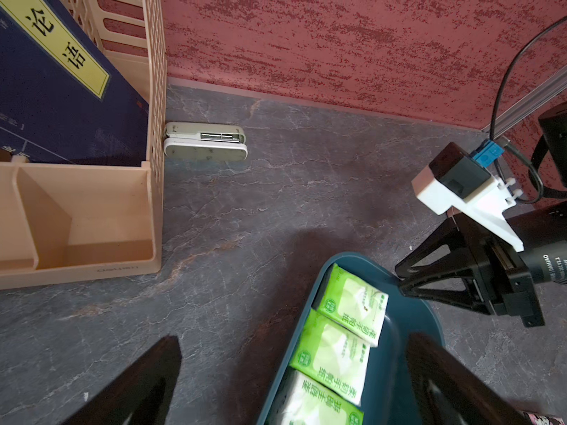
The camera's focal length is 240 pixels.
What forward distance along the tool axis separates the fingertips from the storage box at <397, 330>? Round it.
Approx. 15 cm.
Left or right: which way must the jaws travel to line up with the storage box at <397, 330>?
Right.
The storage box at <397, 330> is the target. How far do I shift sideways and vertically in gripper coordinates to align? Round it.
Right: 13 cm / down: 18 cm.
